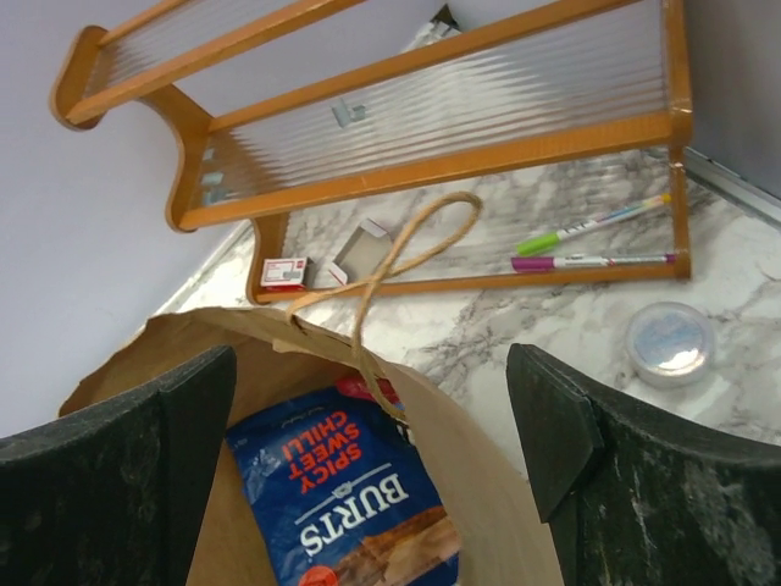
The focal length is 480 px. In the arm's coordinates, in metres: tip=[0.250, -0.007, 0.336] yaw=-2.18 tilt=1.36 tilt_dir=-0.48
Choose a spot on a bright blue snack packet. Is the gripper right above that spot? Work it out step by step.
Bright blue snack packet: pixel (348, 512)
Spot straight below the gripper: (575, 455)
Gap right in the picture ~ -0.131 m
Gap up in the picture ~ -0.041 m
Picture right, in the arm's axes = (cos(yaw), sin(yaw)) = (cos(-2.18), sin(-2.18)) = (-0.572, -0.820)
Picture up, in the arm's axes = (-sin(yaw), cos(yaw)) = (0.820, -0.572)
Move = gap right * picture right + gap up * picture up = -0.131 * (-0.572, -0.820) + (-0.041) * (0.820, -0.572) = (0.041, 0.131) m
Goal = tip + move = (0.250, -0.007) + (0.041, 0.131) = (0.291, 0.124) m
Distance to move = sqrt(0.041**2 + 0.131**2) = 0.137 m
Lined up (within 0.02 m)? 0.137 >= 0.02, so no
